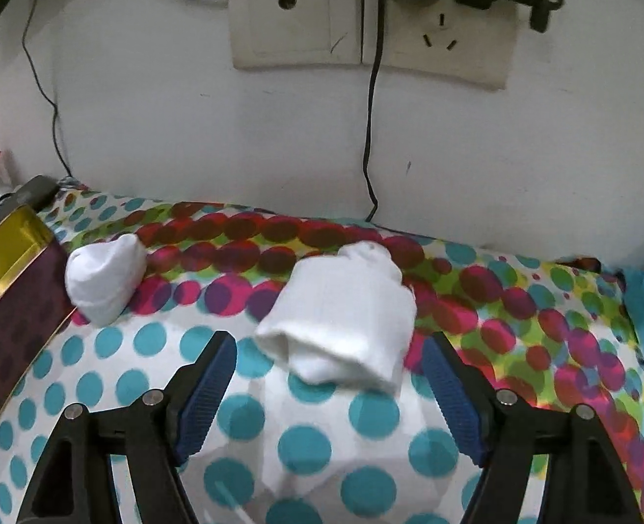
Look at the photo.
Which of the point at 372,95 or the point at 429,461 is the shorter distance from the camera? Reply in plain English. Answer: The point at 429,461.
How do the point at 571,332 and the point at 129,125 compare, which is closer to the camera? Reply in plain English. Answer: The point at 571,332 is nearer.
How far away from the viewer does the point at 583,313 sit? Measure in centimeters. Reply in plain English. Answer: Maybe 15.2 cm.
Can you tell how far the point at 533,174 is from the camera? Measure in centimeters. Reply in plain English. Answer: It's about 15.8 cm away.
